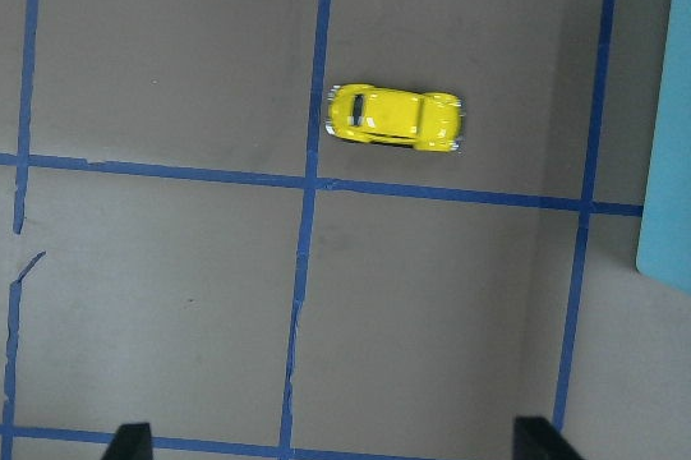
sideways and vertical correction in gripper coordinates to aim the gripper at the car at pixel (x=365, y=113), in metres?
right by 0.053 metres, up by 0.114 metres

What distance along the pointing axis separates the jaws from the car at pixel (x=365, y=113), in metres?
0.334 metres

